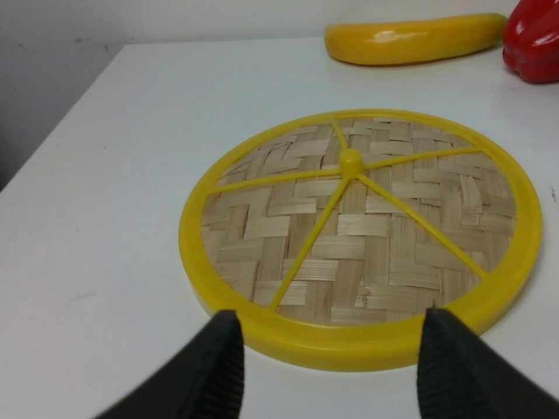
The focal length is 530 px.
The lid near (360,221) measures 20.2 cm across.
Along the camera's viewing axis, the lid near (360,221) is 29.7 cm out.
